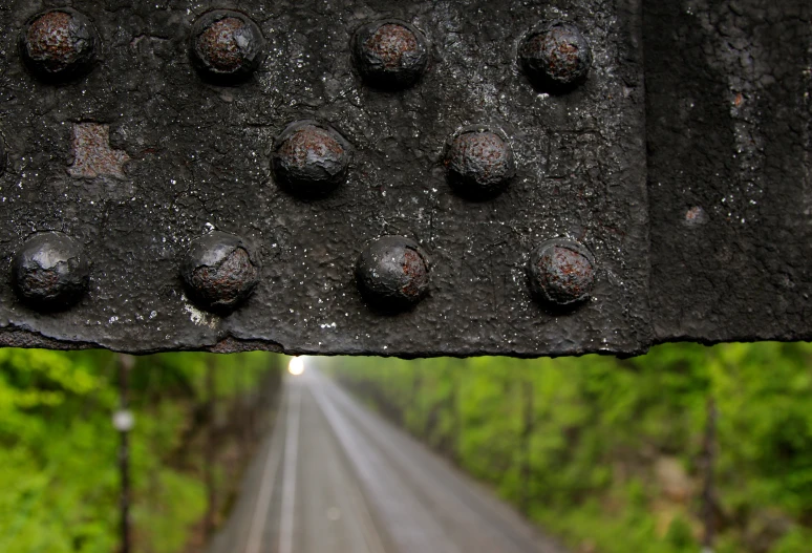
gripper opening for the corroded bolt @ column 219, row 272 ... 4 centimeters.
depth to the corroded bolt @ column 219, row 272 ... 44 centimeters.
